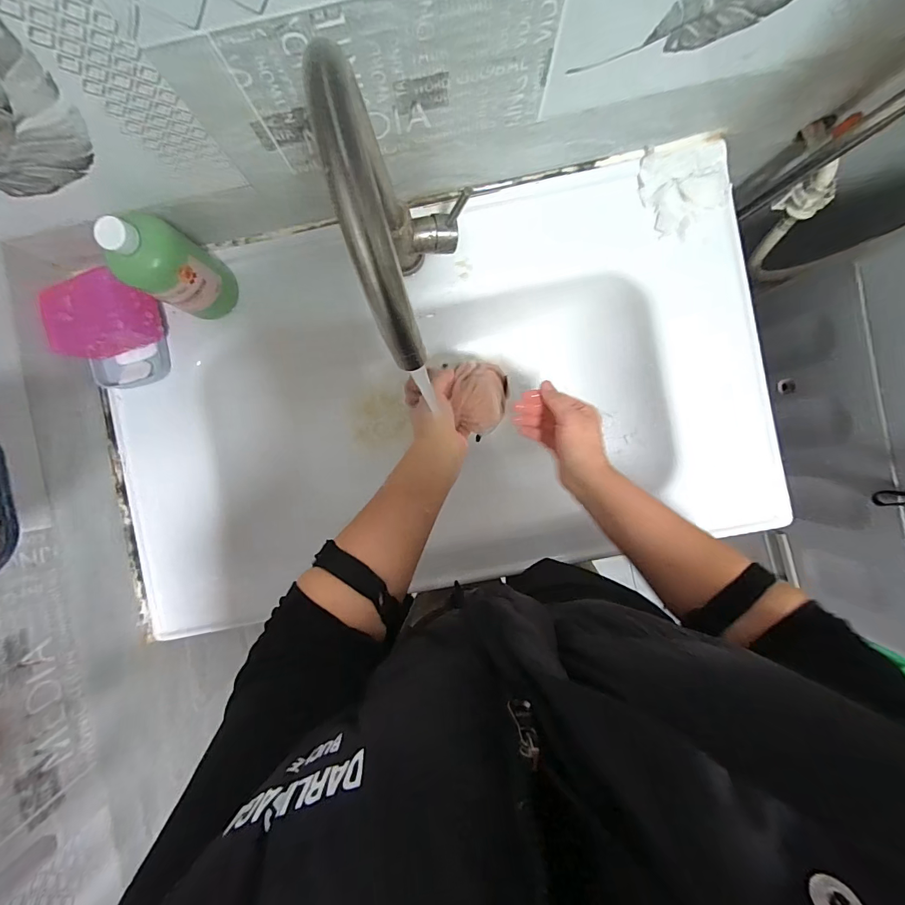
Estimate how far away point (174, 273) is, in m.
0.43
